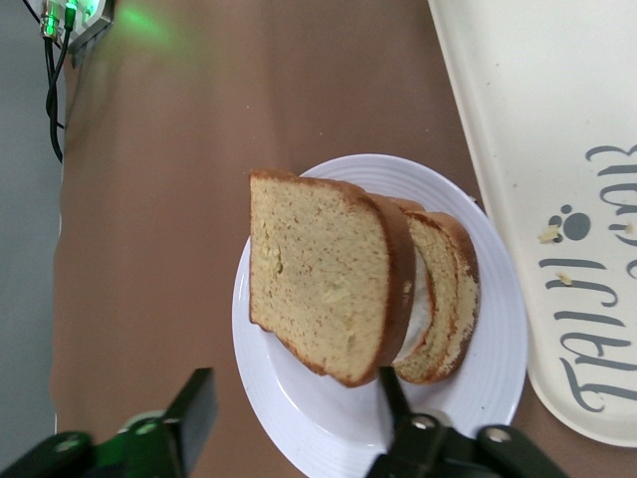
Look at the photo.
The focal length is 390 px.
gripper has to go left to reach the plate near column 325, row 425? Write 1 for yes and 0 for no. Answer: 0
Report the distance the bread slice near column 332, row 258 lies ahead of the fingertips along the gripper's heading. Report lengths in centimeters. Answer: 5.0
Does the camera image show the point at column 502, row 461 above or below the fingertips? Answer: below
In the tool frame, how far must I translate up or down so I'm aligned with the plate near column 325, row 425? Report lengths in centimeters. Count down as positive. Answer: 8.0
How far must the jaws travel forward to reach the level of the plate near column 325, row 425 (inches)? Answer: 3.6
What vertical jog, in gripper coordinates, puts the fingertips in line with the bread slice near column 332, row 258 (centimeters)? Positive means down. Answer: -4.5
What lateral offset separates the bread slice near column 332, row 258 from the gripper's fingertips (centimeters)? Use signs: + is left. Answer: -1.8
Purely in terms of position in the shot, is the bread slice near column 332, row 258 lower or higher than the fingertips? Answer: higher
